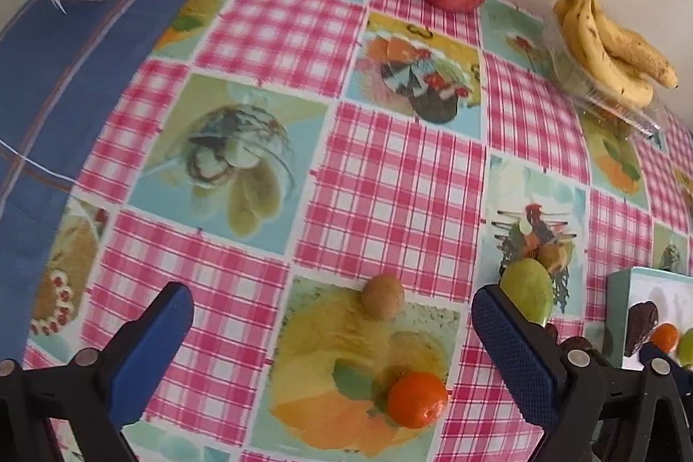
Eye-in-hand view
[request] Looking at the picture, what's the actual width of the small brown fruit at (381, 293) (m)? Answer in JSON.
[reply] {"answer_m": 0.025}
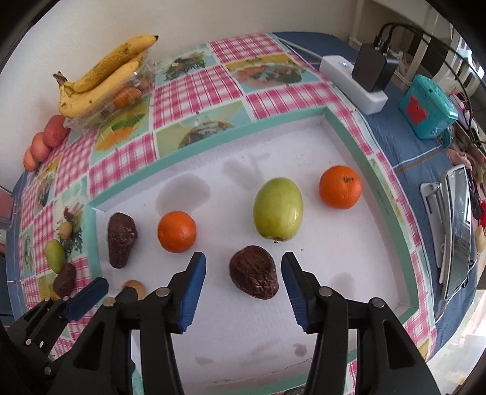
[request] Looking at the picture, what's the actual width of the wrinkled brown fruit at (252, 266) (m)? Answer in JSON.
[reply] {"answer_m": 0.033}
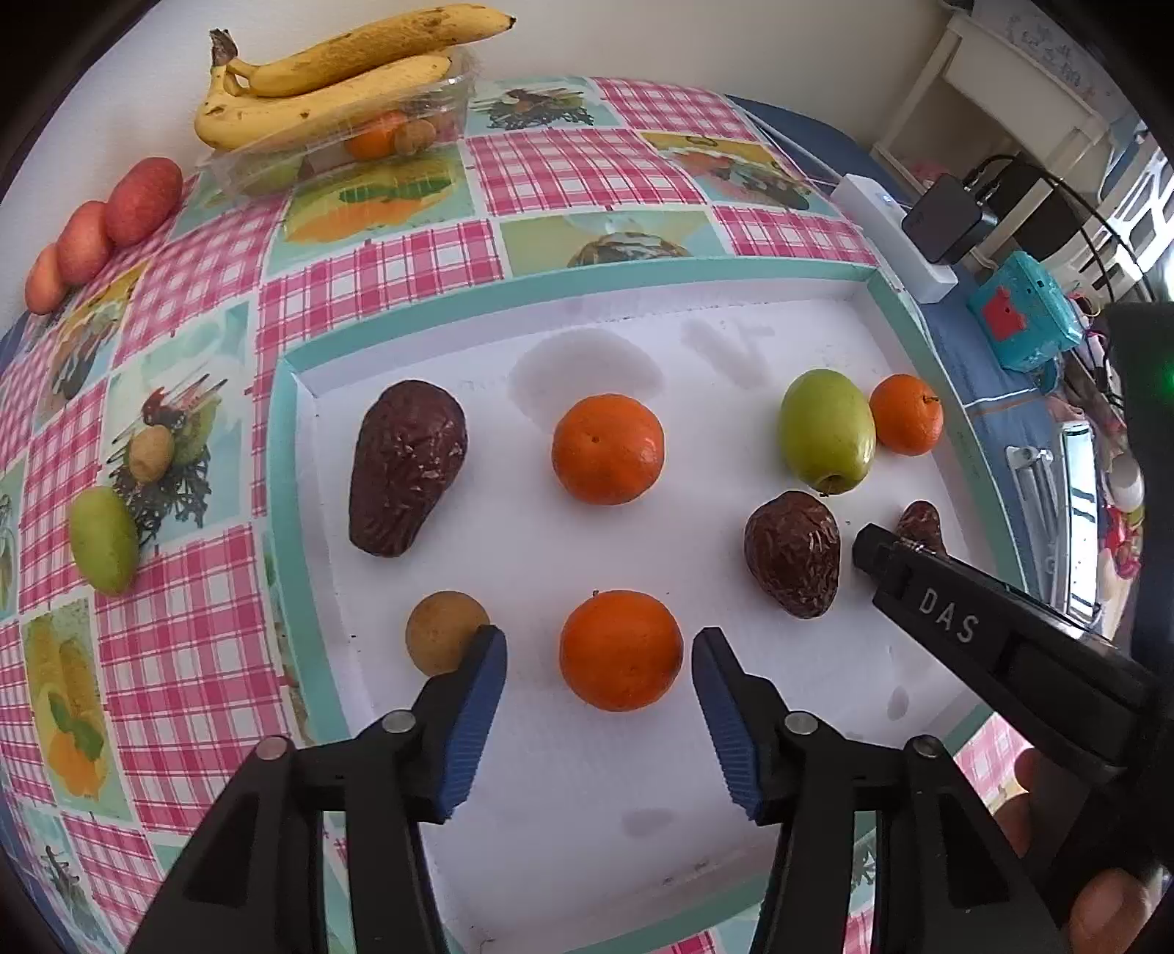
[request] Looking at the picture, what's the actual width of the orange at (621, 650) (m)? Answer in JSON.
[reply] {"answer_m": 0.034}
